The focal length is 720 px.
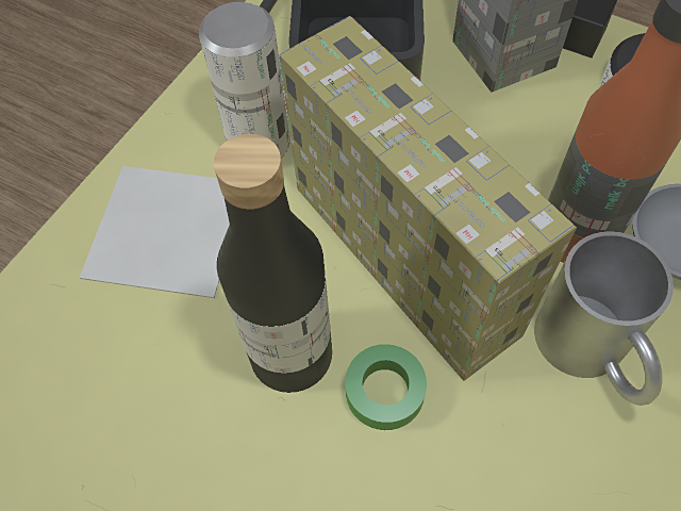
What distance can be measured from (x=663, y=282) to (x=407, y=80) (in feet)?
0.667

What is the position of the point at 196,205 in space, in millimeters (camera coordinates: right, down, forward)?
(-117, -40, 587)

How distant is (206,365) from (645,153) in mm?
324

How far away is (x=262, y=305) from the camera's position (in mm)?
388

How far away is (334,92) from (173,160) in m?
0.218

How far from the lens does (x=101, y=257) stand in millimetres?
566

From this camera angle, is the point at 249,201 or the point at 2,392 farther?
the point at 2,392

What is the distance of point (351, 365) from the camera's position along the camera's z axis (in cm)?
49.9

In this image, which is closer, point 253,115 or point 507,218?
point 507,218

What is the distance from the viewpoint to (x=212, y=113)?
63.7cm

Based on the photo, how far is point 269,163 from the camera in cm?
32.2

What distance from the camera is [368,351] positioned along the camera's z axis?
0.503m

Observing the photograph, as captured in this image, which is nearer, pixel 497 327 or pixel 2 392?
pixel 497 327

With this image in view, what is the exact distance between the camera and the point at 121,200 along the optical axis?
23.29 inches

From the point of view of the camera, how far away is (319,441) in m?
0.493

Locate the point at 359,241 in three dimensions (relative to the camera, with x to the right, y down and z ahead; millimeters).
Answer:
(14, -11, 534)

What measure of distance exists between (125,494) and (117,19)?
1.791 metres

